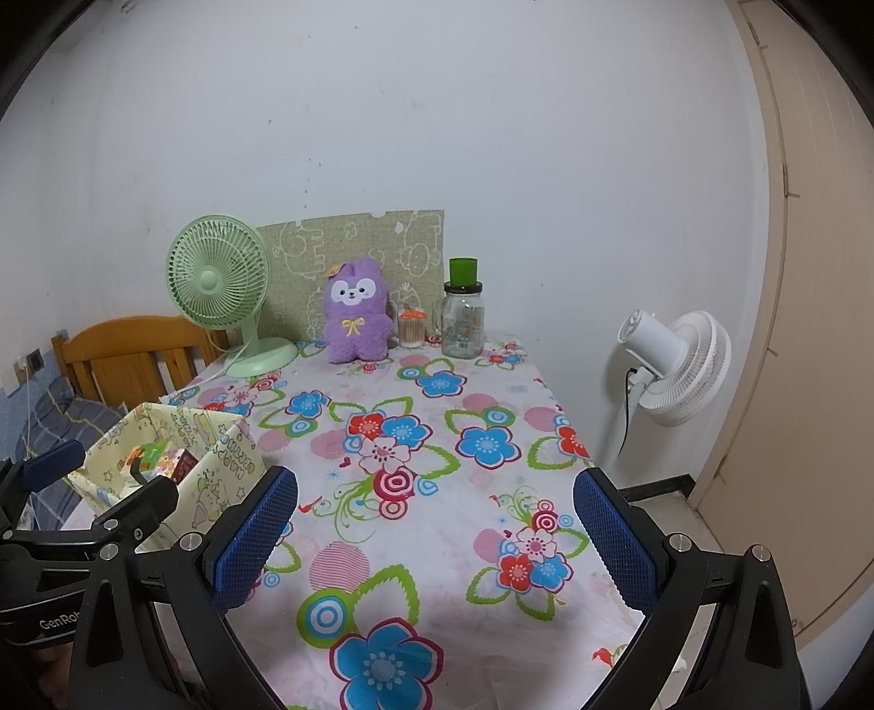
Suppose a straight sweep across the picture passes the green desk fan and then the purple plush toy. Does it end on the left or right side? right
The green desk fan should sit in the middle of the final image. Adding canvas is not allowed, only trimming: which side, right or left? right
